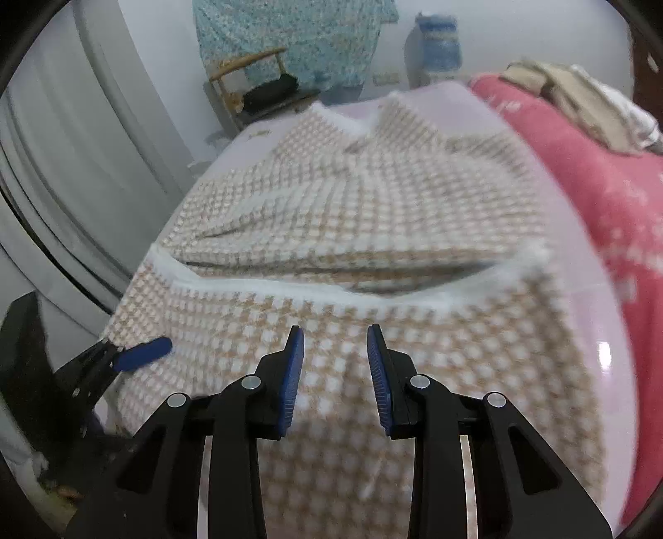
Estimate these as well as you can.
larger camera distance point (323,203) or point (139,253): point (139,253)
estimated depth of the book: not in this picture
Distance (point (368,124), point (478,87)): 32.2 centimeters
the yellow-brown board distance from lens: not visible
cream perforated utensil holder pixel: not in the image
